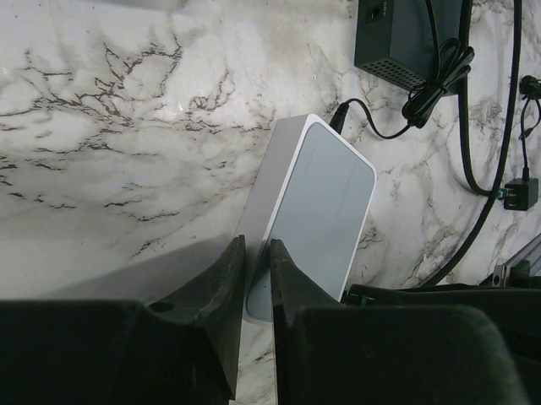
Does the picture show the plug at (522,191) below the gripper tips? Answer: no
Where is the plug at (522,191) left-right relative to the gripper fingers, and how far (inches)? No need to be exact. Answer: 13 inches to the right
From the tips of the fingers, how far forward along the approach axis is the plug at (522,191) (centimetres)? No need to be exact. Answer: 20 centimetres
